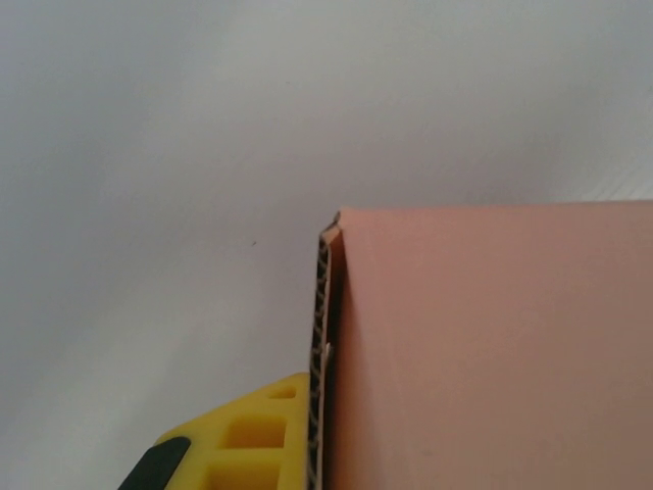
What is the true 3D distance from the point at 137,448 to the point at 247,468, in cm? Number only.
17.4
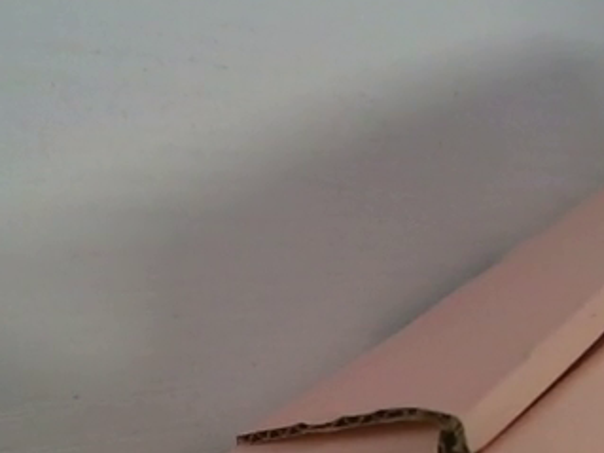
What is the true 3D distance from the point at 23,116 to the point at 519,207, in cm? Number only.
9.2
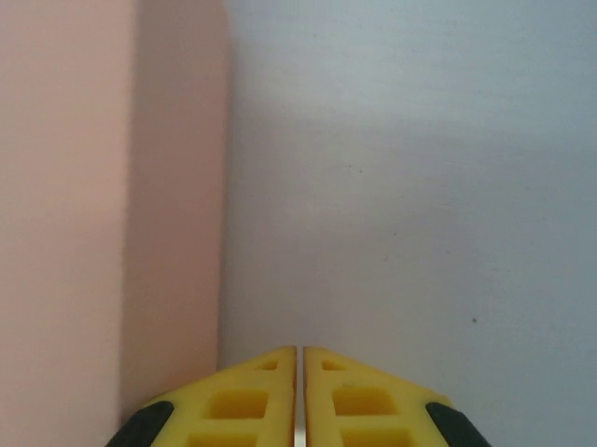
What is the true 3D distance from the point at 189,155 to the point at 316,211, in cm? Number only.
3.7
